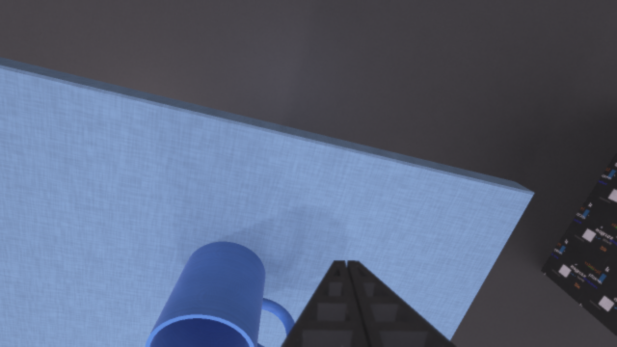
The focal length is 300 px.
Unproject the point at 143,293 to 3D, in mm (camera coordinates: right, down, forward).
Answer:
(-161, 117, 292)

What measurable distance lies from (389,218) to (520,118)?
0.970 meters

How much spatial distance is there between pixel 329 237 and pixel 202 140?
141 mm

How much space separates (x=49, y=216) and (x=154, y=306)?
125 mm

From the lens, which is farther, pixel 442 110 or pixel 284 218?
pixel 442 110

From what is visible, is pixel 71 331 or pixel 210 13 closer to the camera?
pixel 71 331

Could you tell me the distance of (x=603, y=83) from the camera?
95.9 cm

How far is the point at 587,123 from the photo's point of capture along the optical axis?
1006 millimetres

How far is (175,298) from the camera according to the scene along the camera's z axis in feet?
0.716

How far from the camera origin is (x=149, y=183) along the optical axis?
251mm

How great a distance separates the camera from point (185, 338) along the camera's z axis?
0.251 metres

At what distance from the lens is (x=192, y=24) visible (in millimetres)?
840

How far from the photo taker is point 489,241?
0.952ft

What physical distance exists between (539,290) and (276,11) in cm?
148.6

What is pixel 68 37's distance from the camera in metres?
0.837

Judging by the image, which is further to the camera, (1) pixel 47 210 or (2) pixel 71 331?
(2) pixel 71 331

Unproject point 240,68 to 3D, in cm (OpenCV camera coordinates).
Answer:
(-20.1, -31.0, 88.9)
